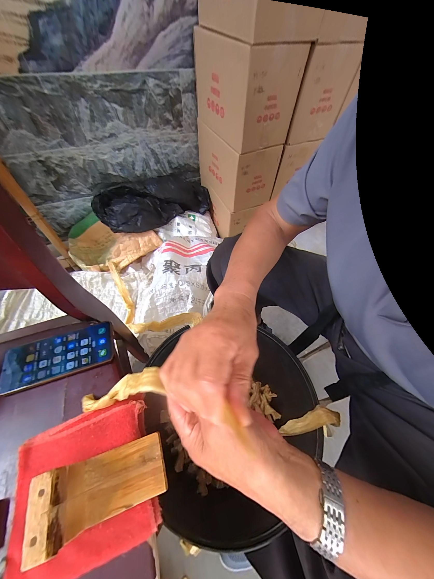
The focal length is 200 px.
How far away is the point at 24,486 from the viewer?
237 millimetres

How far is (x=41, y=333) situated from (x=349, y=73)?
1.130 m

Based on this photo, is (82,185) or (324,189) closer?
(324,189)

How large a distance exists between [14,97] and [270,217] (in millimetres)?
849

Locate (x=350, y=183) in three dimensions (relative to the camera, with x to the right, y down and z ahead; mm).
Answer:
(162, -129, 237)

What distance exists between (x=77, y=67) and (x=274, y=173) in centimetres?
73.2

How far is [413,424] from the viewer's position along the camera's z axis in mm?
293

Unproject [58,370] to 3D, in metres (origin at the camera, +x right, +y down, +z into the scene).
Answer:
(-0.250, 0.128, 0.309)

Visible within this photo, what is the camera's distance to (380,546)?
14.9 centimetres

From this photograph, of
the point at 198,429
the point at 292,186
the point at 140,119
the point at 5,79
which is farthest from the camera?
the point at 140,119

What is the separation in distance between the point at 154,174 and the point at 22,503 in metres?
1.135

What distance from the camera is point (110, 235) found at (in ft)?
3.095

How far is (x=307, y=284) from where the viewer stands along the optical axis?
417 mm

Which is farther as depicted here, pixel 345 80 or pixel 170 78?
pixel 170 78

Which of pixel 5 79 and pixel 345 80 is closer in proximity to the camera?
pixel 5 79

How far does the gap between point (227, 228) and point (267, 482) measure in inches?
37.71

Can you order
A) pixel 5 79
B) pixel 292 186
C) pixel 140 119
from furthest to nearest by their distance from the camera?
pixel 140 119
pixel 5 79
pixel 292 186

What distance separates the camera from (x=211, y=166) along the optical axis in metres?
0.946

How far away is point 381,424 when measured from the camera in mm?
312

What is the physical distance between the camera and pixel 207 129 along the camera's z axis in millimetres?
856

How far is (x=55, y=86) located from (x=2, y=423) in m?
0.875

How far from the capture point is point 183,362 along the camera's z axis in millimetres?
178

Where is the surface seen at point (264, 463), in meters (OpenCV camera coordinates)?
(0.040, 0.147, 0.164)
